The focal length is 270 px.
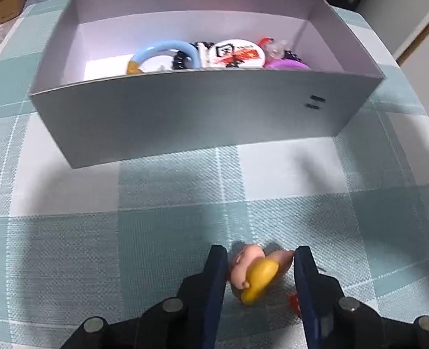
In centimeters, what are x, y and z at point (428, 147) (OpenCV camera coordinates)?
(19.9, -3.0, 19.0)

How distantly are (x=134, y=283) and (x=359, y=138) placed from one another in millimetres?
181

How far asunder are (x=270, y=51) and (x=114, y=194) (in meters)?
0.15

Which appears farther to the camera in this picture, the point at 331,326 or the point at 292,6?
the point at 292,6

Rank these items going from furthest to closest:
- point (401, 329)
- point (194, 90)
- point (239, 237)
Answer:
point (239, 237) → point (194, 90) → point (401, 329)

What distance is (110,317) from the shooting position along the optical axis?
0.363 ft

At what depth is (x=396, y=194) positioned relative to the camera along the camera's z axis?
0.16 meters

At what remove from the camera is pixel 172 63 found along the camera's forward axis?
0.593ft

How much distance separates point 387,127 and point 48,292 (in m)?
0.27

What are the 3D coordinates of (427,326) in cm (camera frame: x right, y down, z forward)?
(6.1, 4.5, 5.0)

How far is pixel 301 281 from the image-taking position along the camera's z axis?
0.302 ft

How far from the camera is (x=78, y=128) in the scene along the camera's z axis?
0.375ft

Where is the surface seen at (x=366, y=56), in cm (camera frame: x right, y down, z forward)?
(9.0, -7.5, 13.2)

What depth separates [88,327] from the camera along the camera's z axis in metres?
0.07

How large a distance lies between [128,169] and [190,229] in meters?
0.05

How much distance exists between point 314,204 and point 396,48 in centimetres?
36.8

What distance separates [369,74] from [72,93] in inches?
5.74

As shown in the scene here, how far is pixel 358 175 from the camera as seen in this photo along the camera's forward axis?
0.541 feet

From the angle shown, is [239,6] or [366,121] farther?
[366,121]

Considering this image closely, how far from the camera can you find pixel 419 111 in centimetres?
21.0

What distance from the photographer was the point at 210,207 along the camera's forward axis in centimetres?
14.3

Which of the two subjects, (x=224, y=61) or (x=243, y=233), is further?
(x=224, y=61)

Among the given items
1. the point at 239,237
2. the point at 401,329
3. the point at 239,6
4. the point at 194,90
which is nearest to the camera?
the point at 401,329
